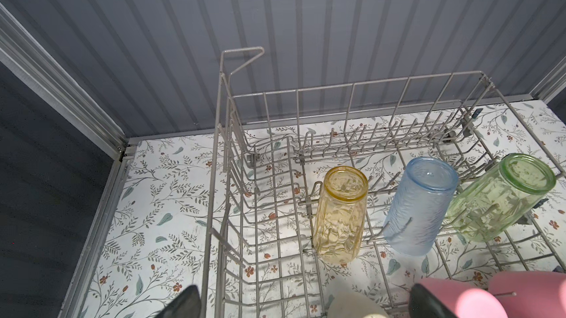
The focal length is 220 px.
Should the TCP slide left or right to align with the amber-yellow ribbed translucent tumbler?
Right
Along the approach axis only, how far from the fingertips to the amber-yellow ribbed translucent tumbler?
18.0 cm
